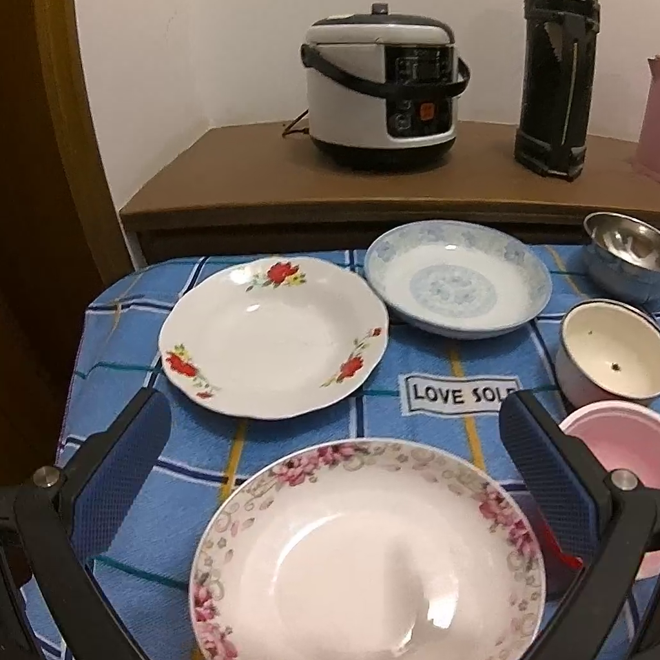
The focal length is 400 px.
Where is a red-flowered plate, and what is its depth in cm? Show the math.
Location: (281, 336)
Endpoints: (164, 369), (385, 307)
Span in the image = sqrt((385 - 164)^2 + (369 - 307)^2) = 230 px
True span ≈ 16.4 cm
Distance = focal length * true span / span in the image = 400 * 16.4 / 230 = 28.5 cm
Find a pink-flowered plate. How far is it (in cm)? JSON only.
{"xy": [356, 555], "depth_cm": 16.8}
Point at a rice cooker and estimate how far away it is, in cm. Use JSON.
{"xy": [388, 76], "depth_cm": 38.9}
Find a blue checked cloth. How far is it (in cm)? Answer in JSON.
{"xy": [155, 557], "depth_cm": 16.0}
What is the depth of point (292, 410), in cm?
22.3
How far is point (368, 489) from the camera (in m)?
0.194
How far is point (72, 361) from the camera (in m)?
0.478
